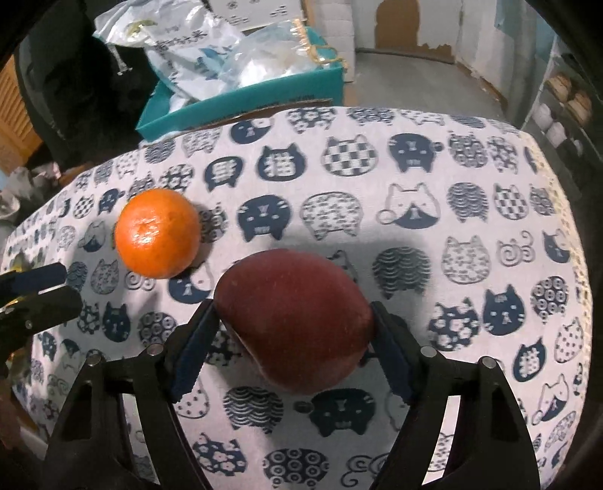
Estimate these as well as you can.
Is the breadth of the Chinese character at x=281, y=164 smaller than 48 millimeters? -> yes
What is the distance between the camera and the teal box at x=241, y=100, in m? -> Its depth is about 0.291 meters.
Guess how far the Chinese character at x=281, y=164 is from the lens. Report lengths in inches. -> Its depth is about 6.8 inches.
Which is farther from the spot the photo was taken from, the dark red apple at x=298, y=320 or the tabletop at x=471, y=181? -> That would be the tabletop.
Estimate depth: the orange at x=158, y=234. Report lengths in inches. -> Roughly 4.9 inches.
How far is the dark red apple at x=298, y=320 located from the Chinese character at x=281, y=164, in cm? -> It comes to 12.6 centimeters.
